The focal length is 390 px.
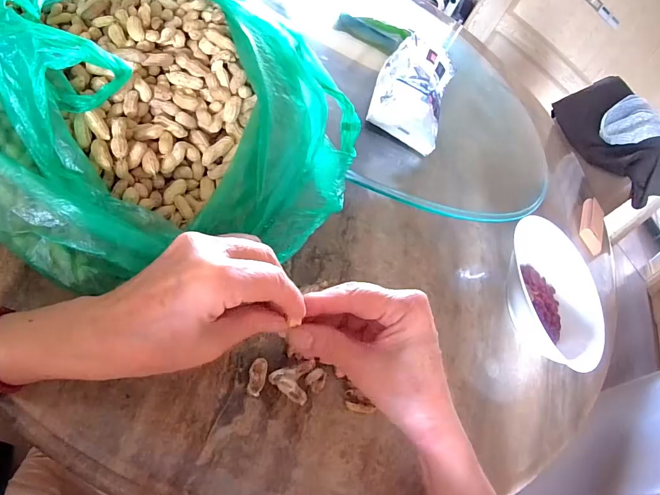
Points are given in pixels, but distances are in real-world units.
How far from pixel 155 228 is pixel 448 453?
24.2 cm

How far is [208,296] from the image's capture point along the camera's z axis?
0.171 meters

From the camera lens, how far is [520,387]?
1.315 ft

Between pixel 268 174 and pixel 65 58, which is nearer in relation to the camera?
pixel 65 58

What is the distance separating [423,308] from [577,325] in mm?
370

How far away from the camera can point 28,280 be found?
23.3 cm

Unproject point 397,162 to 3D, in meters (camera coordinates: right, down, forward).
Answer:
(0.086, -0.104, 0.476)

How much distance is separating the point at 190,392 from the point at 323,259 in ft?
0.561

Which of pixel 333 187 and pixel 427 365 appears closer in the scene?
pixel 427 365

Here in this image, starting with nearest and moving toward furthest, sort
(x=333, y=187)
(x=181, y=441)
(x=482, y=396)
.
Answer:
1. (x=181, y=441)
2. (x=333, y=187)
3. (x=482, y=396)

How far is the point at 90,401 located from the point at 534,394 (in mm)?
464

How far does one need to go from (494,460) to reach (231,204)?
357mm

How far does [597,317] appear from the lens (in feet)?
1.458

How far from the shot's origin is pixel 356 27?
629 mm

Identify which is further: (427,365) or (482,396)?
(482,396)

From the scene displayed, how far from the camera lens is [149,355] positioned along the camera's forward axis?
171 millimetres

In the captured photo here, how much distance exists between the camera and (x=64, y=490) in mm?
326

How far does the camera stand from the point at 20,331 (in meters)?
0.162

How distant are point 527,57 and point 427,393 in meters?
2.411

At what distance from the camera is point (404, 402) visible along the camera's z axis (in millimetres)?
217

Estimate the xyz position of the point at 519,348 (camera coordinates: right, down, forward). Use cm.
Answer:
(23.9, 11.8, 43.1)

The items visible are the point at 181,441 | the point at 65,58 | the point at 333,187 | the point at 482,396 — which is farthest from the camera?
the point at 482,396

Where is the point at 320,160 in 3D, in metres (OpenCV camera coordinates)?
(-0.006, -0.071, 0.315)
